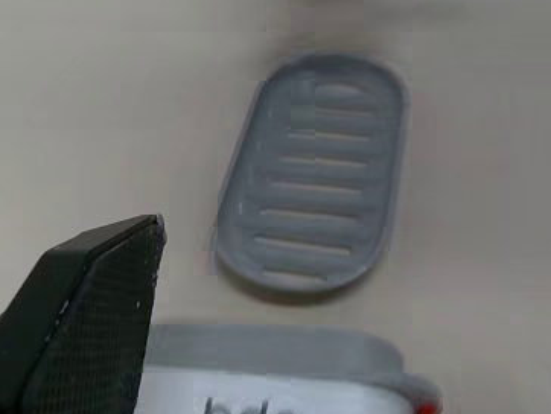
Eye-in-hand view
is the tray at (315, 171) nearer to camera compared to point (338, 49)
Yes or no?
Yes
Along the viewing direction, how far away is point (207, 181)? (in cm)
21.5 centimetres
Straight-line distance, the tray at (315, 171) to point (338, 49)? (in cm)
6.9 centimetres
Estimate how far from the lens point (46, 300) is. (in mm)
70 millimetres
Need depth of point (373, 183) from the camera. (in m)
0.197 metres
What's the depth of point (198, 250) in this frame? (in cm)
19.6 centimetres
